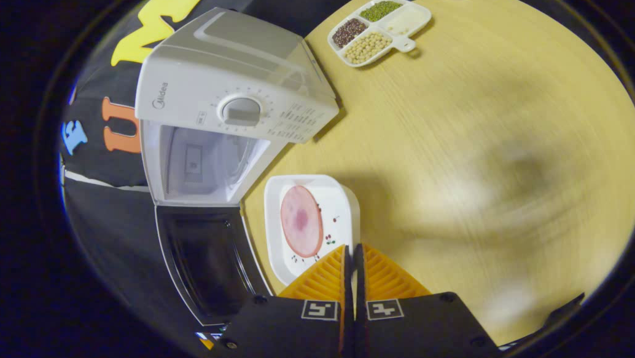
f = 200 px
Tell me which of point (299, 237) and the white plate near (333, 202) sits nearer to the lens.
The white plate near (333, 202).
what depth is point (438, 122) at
5.7 inches.
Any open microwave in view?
Yes.
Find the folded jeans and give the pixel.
Not visible.
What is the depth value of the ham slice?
8.6 inches.
